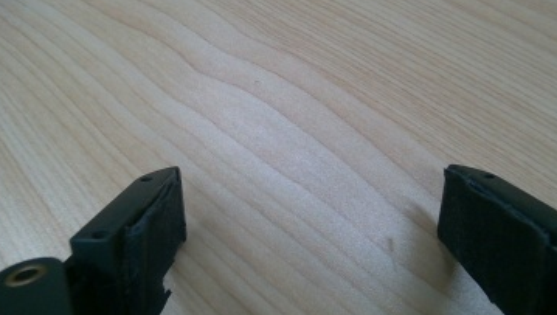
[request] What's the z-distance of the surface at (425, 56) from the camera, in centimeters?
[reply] Around 13.9 centimeters
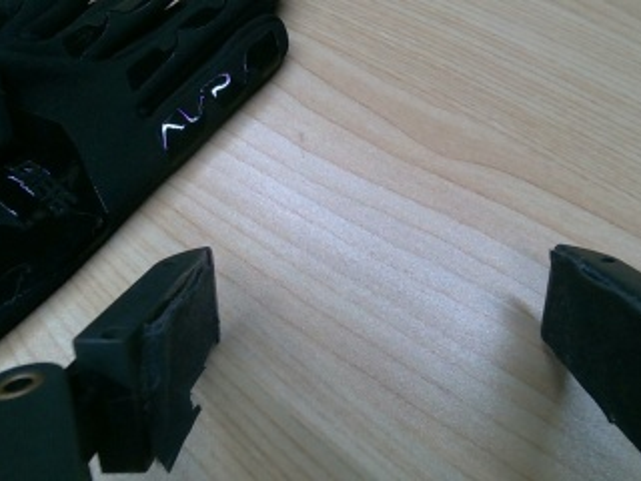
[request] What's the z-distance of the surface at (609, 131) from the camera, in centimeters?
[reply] Around 13.0 centimeters
